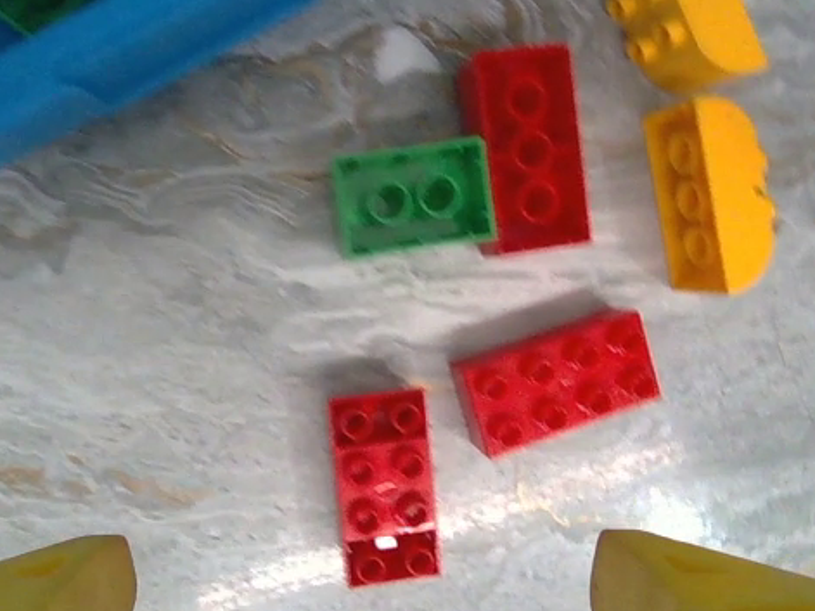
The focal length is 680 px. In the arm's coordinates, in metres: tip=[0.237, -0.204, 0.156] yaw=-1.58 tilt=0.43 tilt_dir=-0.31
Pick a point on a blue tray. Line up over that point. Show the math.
Blue tray: at (49, 54)
Where the gripper would land: (304, 404)
Error right in the picture: about -0.064 m
Error up in the picture: about 0.096 m
Picture right, in the arm's axes = (cos(yaw), sin(yaw)) = (cos(-1.58), sin(-1.58)) = (-0.009, -1.000)
Picture up, in the arm's axes = (-sin(yaw), cos(yaw)) = (1.000, -0.009)
Move = error right * picture right + error up * picture up = -0.064 * (-0.009, -1.000) + 0.096 * (1.000, -0.009) = (0.097, 0.063) m
New position = tip + move = (0.237, -0.204) + (0.097, 0.063) = (0.334, -0.141) m
Distance to move = sqrt(0.097^2 + 0.063^2) = 0.116 m
Lined up before moving (within 0.02 m)? 0.116 >= 0.02, so no
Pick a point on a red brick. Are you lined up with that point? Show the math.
Red brick: at (528, 147)
Where the gripper would land: (304, 404)
Error right in the picture: about 0.071 m
Error up in the picture: about 0.085 m
Picture right, in the arm's axes = (cos(yaw), sin(yaw)) = (cos(-1.58), sin(-1.58)) = (-0.009, -1.000)
Picture up, in the arm's axes = (-sin(yaw), cos(yaw)) = (1.000, -0.009)
Move = error right * picture right + error up * picture up = 0.071 * (-0.009, -1.000) + 0.085 * (1.000, -0.009) = (0.084, -0.072) m
New position = tip + move = (0.237, -0.204) + (0.084, -0.072) = (0.321, -0.276) m
Distance to move = sqrt(0.084^2 + (-0.072)^2) = 0.111 m
Lined up (within 0.02 m)? 0.111 >= 0.02, so no
